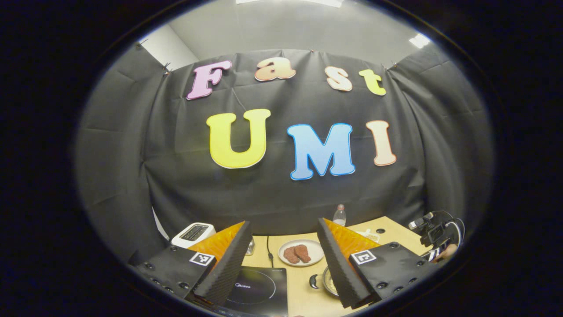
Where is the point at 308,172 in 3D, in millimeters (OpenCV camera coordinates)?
(135, 69, 698)

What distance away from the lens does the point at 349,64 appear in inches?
30.74

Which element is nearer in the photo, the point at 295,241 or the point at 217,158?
the point at 295,241

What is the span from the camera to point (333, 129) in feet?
2.308

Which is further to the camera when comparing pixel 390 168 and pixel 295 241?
pixel 390 168

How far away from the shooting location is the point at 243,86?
712 millimetres

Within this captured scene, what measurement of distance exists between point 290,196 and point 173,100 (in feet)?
3.383

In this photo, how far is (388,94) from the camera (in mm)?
751

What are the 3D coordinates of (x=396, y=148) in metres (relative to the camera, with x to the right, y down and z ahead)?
(0.762, -0.091, 0.704)

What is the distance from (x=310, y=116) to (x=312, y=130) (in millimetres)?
92

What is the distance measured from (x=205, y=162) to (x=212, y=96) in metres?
0.448

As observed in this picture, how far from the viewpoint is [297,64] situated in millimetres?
748

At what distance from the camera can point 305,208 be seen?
2.286 ft

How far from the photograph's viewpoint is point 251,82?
2.351ft

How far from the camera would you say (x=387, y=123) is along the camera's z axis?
28.13 inches

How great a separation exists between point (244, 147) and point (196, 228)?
1.715 feet
